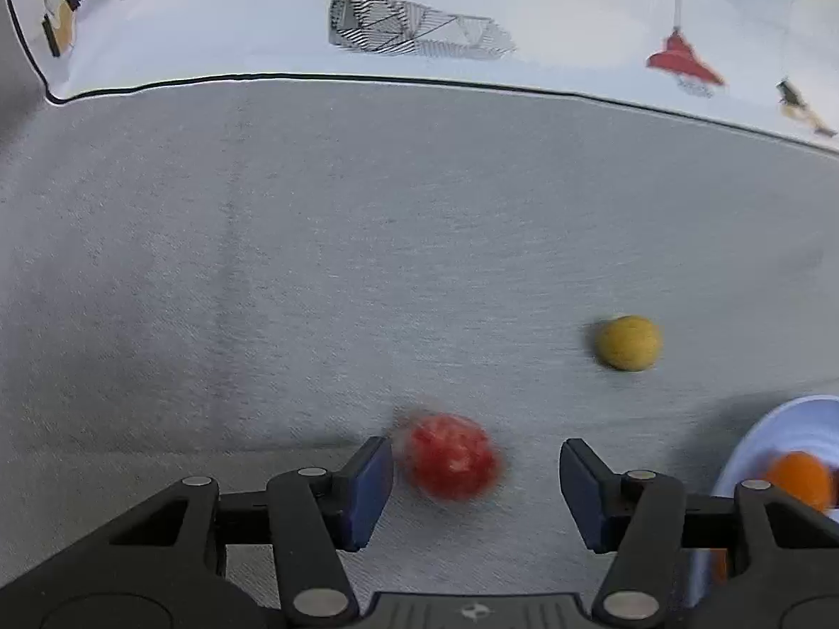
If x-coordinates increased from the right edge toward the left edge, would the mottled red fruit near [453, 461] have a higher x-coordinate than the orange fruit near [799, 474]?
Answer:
yes
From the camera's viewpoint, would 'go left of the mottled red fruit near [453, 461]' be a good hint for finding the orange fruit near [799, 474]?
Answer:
no
